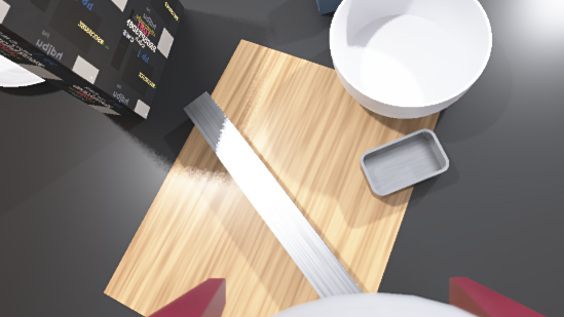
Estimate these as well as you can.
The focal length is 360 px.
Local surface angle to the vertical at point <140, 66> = 0°
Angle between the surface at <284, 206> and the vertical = 90°
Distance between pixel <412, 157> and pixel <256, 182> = 0.146 meters
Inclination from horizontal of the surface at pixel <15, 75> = 23°
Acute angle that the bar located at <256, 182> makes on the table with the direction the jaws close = 52°
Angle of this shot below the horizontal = 72°
